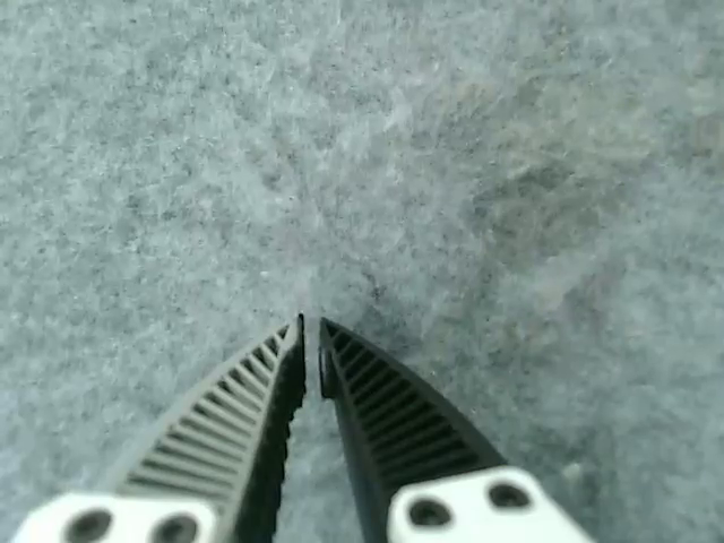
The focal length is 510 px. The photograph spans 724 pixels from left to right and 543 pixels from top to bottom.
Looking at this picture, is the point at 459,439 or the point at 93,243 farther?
the point at 93,243

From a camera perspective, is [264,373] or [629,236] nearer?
[264,373]

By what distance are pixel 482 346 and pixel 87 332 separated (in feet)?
0.362

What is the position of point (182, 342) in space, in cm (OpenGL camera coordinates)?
(-5.0, -1.8, -14.3)

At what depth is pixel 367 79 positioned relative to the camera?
0.522 feet

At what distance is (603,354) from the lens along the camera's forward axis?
0.465 feet

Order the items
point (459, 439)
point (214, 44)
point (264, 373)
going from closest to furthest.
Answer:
point (459, 439) < point (264, 373) < point (214, 44)

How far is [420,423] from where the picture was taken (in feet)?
0.298

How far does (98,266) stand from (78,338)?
0.021 m

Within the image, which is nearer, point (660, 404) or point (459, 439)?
point (459, 439)

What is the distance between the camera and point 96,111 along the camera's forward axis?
157 mm

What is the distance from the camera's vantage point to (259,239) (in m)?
0.149

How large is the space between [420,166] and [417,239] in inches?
0.89

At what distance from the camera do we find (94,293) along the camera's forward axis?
14.6 cm

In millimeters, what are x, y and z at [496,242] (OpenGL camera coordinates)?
(39, 10, -148)

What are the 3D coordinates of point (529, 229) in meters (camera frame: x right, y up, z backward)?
(0.049, 0.014, -0.149)

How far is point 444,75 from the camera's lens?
0.159 metres

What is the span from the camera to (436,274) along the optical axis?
0.481 ft

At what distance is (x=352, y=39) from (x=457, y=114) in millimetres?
42

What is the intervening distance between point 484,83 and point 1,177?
0.490 ft

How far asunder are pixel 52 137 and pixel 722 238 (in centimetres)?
20.2

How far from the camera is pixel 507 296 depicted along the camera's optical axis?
0.476 ft

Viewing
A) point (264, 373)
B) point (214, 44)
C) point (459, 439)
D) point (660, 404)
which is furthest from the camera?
point (214, 44)
